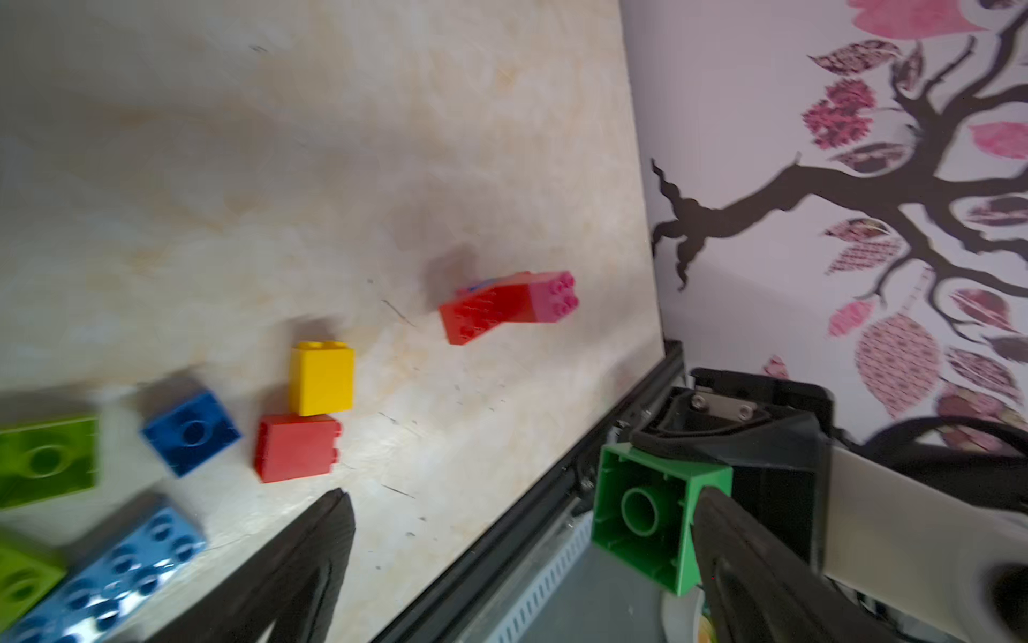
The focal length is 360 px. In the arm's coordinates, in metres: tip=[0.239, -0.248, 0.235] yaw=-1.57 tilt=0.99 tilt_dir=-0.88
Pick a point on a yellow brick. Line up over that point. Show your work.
Yellow brick: at (323, 360)
Going straight down, the gripper lands at: (276, 417)
Error right in the image ~ 0.021 m
Error up in the image ~ 0.032 m
Image right, in the arm's axes = (cos(yaw), sin(yaw)) = (cos(-1.57), sin(-1.57)) = (0.001, -1.000)
Image up, in the arm's axes = (-sin(yaw), cos(yaw)) = (1.000, 0.001)
Move = error right * image right + error up * image up = 0.021 * (0.001, -1.000) + 0.032 * (1.000, 0.001) = (0.032, -0.021) m
Goal = tip + move = (0.239, -0.248) + (0.032, -0.021) = (0.271, -0.269) m
Length of the move = sqrt(0.032**2 + (-0.021)**2) = 0.038 m
Lined up already (within 0.02 m)? 0.038 >= 0.02, so no
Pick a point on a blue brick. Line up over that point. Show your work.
Blue brick: at (194, 430)
Going straight down, the gripper lands at: (276, 417)
Error right in the image ~ -0.037 m
Error up in the image ~ -0.002 m
Image right, in the arm's axes = (cos(yaw), sin(yaw)) = (cos(-1.57), sin(-1.57)) = (0.001, -1.000)
Image up, in the arm's axes = (-sin(yaw), cos(yaw)) = (1.000, 0.001)
Move = error right * image right + error up * image up = -0.037 * (0.001, -1.000) + (-0.002) * (1.000, 0.001) = (-0.002, 0.037) m
Goal = tip + move = (0.239, -0.248) + (-0.002, 0.037) = (0.237, -0.211) m
Length of the move = sqrt((-0.002)**2 + 0.037**2) = 0.037 m
Lined up already (within 0.02 m)? 0.037 >= 0.02, so no
